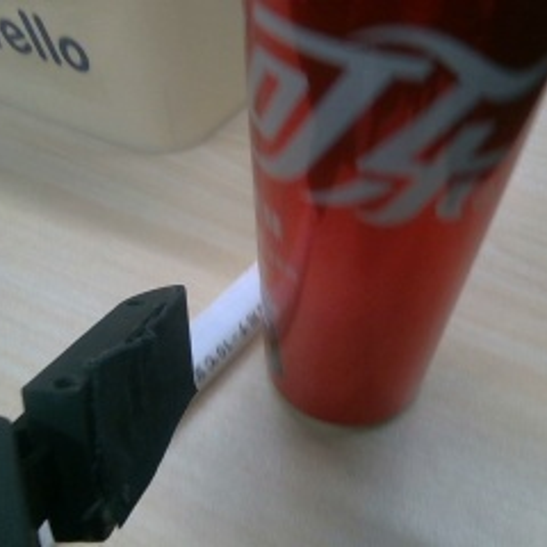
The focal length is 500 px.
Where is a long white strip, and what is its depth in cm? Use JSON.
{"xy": [224, 327], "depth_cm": 17.1}
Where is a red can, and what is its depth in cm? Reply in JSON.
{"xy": [395, 83], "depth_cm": 7.1}
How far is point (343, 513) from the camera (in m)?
0.147
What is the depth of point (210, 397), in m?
0.167
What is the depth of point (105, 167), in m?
0.236
